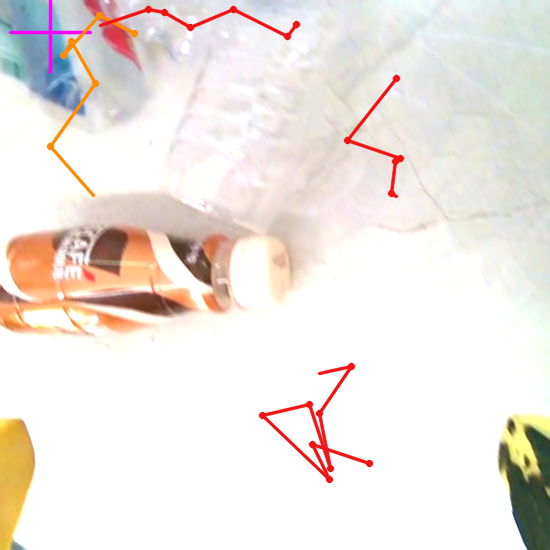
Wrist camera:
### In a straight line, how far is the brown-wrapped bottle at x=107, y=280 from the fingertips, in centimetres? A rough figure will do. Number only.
15

